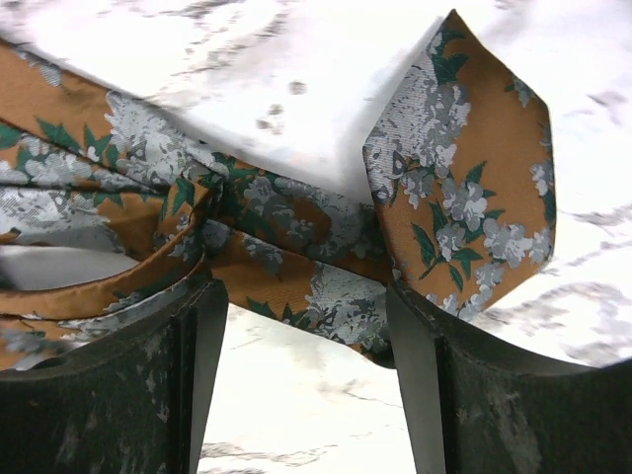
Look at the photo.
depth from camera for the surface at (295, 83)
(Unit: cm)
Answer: 14.8 centimeters
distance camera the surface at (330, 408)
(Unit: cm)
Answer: 21.0 centimeters
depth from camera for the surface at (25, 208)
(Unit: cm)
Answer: 15.1 centimeters
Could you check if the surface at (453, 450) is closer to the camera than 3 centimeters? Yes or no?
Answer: no
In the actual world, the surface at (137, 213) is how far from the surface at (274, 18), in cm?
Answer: 9.0 centimeters
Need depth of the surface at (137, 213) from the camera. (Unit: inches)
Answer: 6.0 inches
